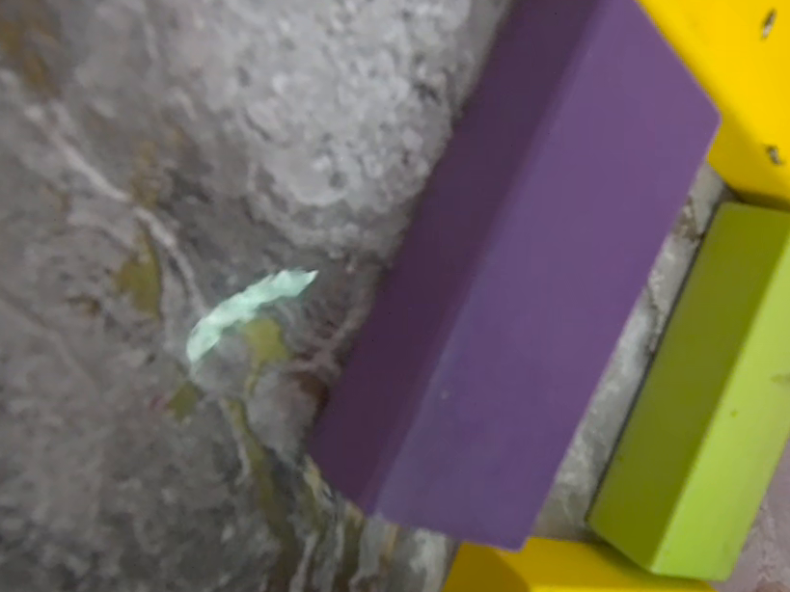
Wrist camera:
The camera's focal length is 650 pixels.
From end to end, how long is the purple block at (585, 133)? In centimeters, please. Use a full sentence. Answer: The physical length of the purple block at (585, 133) comes to roughly 5.9 centimeters.
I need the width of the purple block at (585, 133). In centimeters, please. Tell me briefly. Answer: Width-wise, the purple block at (585, 133) comes in at 3.0 centimeters.
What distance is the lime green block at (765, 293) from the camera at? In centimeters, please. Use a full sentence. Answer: The distance between the lens and the lime green block at (765, 293) is 10.6 centimeters.
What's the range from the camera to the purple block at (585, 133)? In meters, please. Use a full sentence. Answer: In camera coordinates, the purple block at (585, 133) has a depth of 0.072 meters.
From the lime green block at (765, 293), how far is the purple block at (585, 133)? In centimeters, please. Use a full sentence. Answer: A straight line from the lime green block at (765, 293) to the purple block at (585, 133) would be 5.4 centimeters long.
